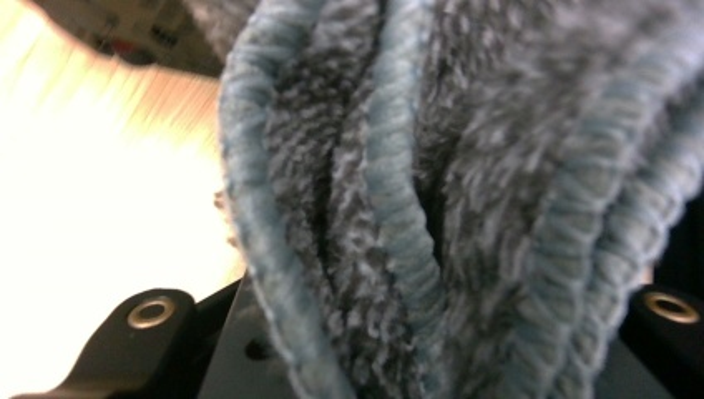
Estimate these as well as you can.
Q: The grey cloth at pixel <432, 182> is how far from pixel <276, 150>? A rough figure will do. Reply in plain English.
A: Just about 0.03 meters.
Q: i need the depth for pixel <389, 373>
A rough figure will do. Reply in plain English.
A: I'd estimate 0.06 meters.
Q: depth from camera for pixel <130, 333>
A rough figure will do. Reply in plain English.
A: 0.06 meters.
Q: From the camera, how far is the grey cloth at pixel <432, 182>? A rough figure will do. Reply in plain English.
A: Around 0.07 meters.
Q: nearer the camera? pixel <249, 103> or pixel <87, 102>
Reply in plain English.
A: It's pixel <249, 103>.
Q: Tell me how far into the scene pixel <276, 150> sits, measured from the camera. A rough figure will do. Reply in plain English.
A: That's 0.06 meters.
